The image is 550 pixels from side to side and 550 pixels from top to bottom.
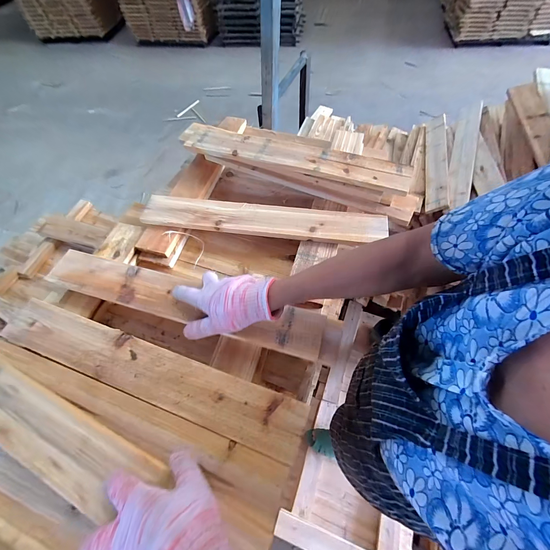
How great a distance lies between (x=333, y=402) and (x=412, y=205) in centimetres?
97.0

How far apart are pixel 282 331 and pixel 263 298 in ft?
0.250

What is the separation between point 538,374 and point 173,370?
1.301ft

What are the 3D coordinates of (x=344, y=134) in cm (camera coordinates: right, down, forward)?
(17.5, -35.4, 69.2)

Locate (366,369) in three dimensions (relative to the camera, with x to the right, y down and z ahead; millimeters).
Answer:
(154, 159, 463)

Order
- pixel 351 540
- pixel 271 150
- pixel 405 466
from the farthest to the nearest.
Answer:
pixel 351 540
pixel 271 150
pixel 405 466

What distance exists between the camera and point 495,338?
221 millimetres

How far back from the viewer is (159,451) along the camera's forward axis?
346 mm

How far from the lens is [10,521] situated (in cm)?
31.4

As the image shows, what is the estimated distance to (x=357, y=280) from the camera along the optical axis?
0.364 meters

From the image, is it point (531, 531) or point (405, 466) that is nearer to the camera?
point (531, 531)

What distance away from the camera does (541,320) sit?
0.190m

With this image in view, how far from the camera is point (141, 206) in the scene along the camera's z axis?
0.645m

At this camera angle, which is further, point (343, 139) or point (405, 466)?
point (343, 139)

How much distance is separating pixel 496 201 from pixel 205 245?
482mm

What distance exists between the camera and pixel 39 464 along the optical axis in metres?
0.324

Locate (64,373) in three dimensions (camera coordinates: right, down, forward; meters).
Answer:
(-0.310, 0.145, 0.403)

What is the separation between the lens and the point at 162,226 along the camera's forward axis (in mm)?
573

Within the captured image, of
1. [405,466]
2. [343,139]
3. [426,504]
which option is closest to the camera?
[426,504]

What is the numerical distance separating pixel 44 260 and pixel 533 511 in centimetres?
169.5

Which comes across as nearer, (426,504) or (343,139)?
(426,504)

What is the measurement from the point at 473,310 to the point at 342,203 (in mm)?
380

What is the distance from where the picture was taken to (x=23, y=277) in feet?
4.081
